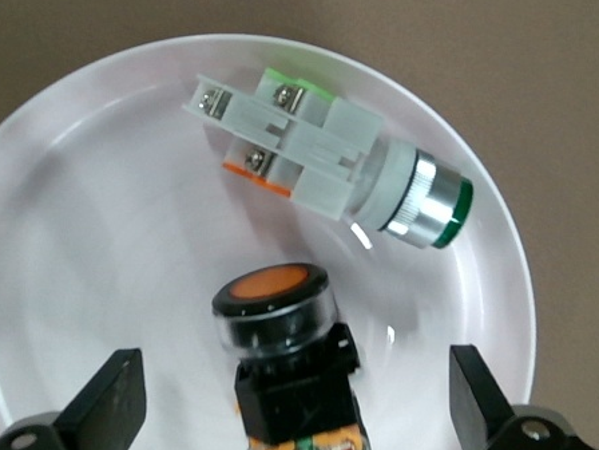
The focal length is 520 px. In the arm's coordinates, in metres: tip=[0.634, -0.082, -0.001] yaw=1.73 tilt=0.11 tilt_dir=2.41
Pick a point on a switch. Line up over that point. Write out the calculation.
Switch: at (280, 314)
Going straight down, the gripper lands at: (296, 355)
Error right in the picture ≈ -0.005 m
Error up in the picture ≈ 0.022 m
Picture right, in the arm's axes = (cos(yaw), sin(yaw)) = (cos(1.73), sin(1.73)) = (-0.159, 0.987)
Picture up, in the arm's axes = (-sin(yaw), cos(yaw)) = (-0.987, -0.159)
Move = error right · picture right + error up · picture up = -0.005 · (-0.159, 0.987) + 0.022 · (-0.987, -0.159) = (-0.021, -0.008) m
Goal = tip + move = (0.634, -0.082) + (-0.021, -0.008) = (0.613, -0.090) m
Length of the move = √((-0.021)² + (-0.008)²) = 0.022 m
Lined up before the move (within 0.02 m)? 0.022 ≥ 0.02, so no
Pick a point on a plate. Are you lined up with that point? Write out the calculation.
Plate: at (20, 244)
Going straight down, the gripper lands at: (296, 355)
Error right in the picture ≈ -0.085 m
Error up in the picture ≈ 0.037 m
Picture right, in the arm's axes = (cos(yaw), sin(yaw)) = (cos(1.73), sin(1.73)) = (-0.159, 0.987)
Picture up, in the arm's axes = (-sin(yaw), cos(yaw)) = (-0.987, -0.159)
Move = error right · picture right + error up · picture up = -0.085 · (-0.159, 0.987) + 0.037 · (-0.987, -0.159) = (-0.023, -0.090) m
Goal = tip + move = (0.634, -0.082) + (-0.023, -0.090) = (0.611, -0.172) m
Length of the move = √((-0.023)² + (-0.090)²) = 0.093 m
Lined up (within 0.02 m)? 0.093 ≥ 0.02, so no
